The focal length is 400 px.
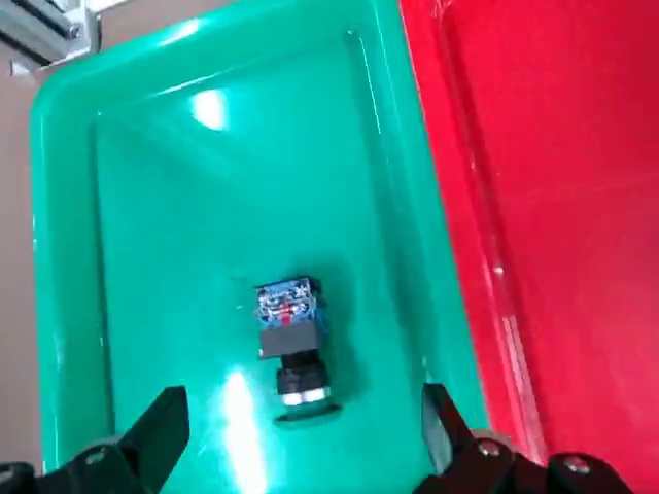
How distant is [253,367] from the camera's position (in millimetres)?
248

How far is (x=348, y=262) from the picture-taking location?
0.241 metres

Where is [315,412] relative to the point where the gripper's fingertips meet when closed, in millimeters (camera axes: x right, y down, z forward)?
(0, 42, 79)

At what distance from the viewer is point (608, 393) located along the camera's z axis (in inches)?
7.89

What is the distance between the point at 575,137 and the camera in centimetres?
21.9

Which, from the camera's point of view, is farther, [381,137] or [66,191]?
[66,191]

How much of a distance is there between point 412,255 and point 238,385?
0.135 metres

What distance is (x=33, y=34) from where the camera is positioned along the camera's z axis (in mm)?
287

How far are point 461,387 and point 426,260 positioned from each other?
6.5cm

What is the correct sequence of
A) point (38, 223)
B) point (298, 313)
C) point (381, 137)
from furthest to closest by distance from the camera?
point (38, 223)
point (381, 137)
point (298, 313)

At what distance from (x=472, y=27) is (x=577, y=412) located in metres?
0.226

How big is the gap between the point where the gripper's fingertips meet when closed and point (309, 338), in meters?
0.058

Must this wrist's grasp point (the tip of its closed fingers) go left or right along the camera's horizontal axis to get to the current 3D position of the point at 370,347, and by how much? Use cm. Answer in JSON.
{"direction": "right", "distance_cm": 3.1}

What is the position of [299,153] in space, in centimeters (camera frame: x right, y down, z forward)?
(-2.0, -6.1, 25.8)

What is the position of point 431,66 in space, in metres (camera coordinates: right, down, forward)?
(0.055, -0.099, 0.216)

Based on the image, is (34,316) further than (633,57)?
Yes

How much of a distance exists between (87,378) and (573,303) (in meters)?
0.303

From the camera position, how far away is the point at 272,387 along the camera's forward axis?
24.4 centimetres

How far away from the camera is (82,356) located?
0.872 ft

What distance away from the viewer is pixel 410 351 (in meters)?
0.225

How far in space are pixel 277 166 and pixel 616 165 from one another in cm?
19.5

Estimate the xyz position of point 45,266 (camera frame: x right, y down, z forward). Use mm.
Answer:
(-190, 11, 264)

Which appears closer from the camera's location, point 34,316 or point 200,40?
point 200,40

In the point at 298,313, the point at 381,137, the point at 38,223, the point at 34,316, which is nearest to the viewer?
the point at 298,313

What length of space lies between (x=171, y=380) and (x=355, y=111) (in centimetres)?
21.1

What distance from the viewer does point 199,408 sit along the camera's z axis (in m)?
0.254

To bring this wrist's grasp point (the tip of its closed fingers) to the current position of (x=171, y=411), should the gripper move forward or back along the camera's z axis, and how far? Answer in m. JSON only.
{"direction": "back", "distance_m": 0.030}
